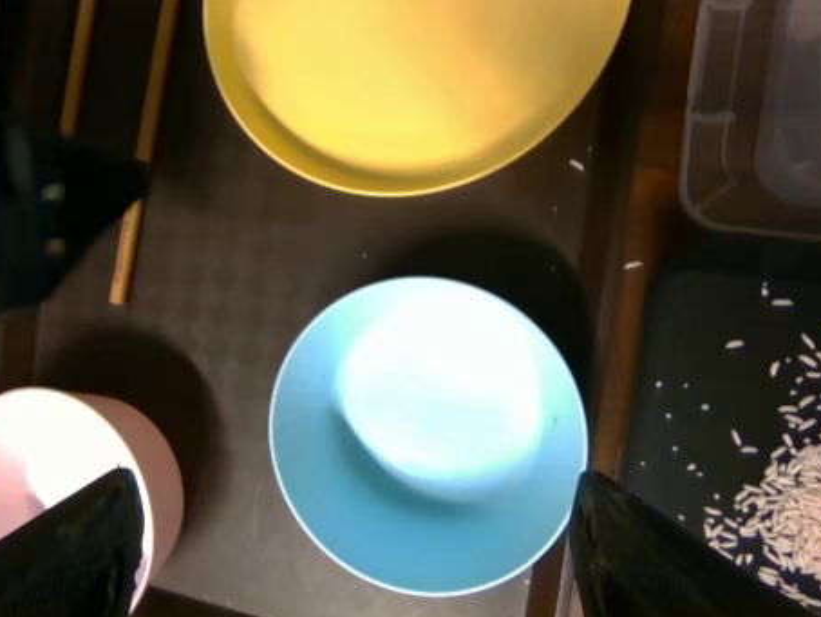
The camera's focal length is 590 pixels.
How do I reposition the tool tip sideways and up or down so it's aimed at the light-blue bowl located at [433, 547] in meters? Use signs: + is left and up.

-0.03, -0.12

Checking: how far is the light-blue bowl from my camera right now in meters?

0.24

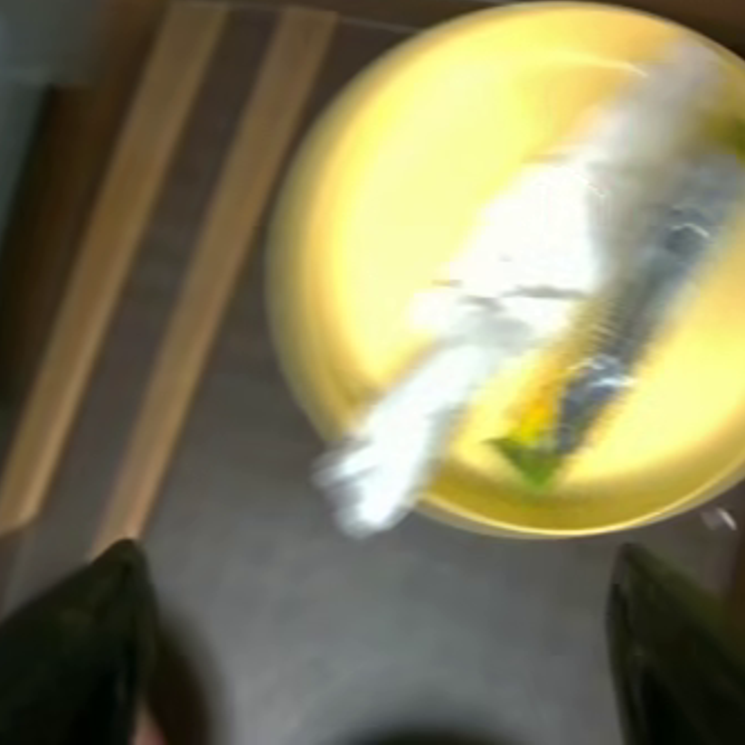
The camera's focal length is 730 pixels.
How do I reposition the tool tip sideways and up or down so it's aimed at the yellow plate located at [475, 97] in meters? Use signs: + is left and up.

-0.04, +0.04

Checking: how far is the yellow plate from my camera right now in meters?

0.27

